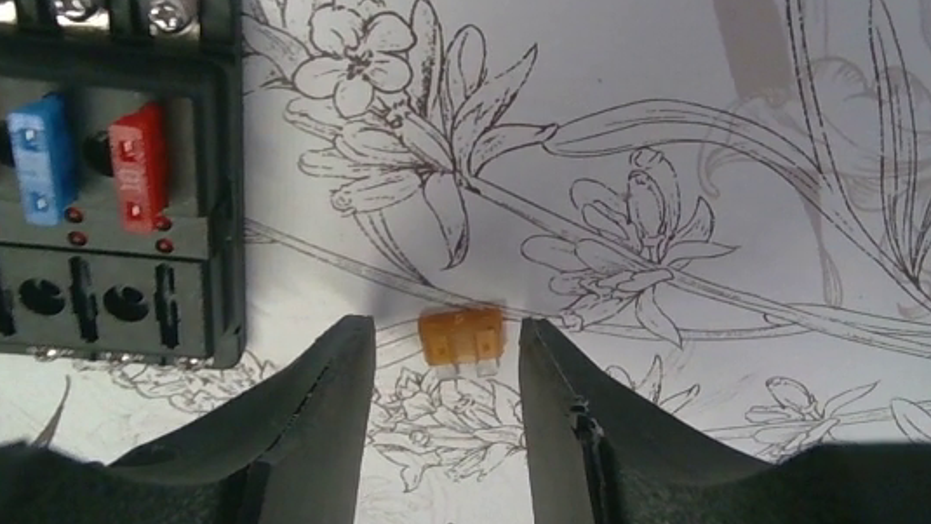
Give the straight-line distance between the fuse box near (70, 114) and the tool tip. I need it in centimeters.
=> 8.0 centimeters
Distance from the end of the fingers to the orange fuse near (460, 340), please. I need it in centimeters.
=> 1.1 centimeters
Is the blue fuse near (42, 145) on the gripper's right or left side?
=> left
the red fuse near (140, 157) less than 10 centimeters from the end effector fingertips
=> yes
